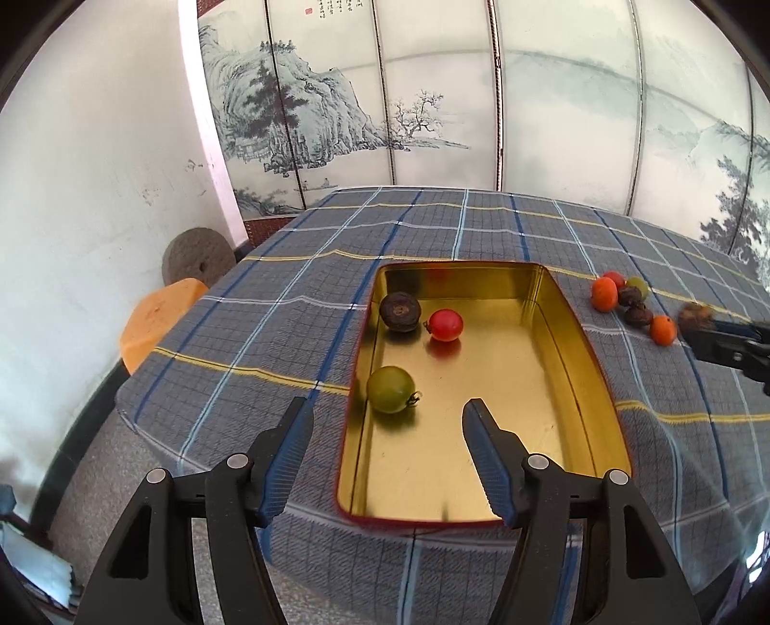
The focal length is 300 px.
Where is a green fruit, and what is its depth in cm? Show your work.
Location: (389, 387)
Edge pixels: (368, 400), (412, 378)
Size in pixels = sqrt((412 - 368)^2 + (400 - 378)^2) = 49 px
True size ≈ 3.6 cm
Distance = focal length * true size / size in pixels = 300 * 3.6 / 49 = 22.0 cm
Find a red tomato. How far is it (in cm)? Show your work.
Location: (445, 324)
Edge pixels: (432, 315), (459, 336)
Size in pixels = sqrt((459 - 432)^2 + (336 - 315)^2) = 34 px
True size ≈ 3.1 cm
Distance = focal length * true size / size in pixels = 300 * 3.1 / 34 = 27.4 cm
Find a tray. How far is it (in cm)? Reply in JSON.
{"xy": [522, 355], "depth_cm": 25.3}
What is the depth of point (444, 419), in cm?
21.7
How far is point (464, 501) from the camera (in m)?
0.17
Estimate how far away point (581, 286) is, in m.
0.32
